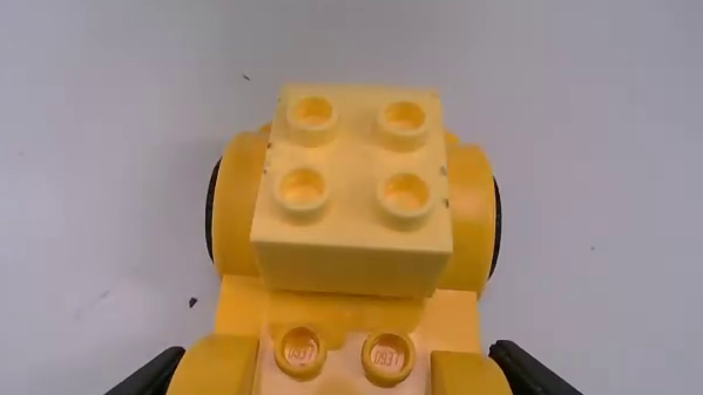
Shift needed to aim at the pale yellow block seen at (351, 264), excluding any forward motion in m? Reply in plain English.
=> It needs 0.002 metres to the right and 0.030 metres up.
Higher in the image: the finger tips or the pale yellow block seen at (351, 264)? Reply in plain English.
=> The pale yellow block seen at (351, 264) is higher in the image.
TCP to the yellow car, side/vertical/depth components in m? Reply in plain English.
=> That's 0.023 metres to the right, 0.014 metres up and 0.000 metres forward.
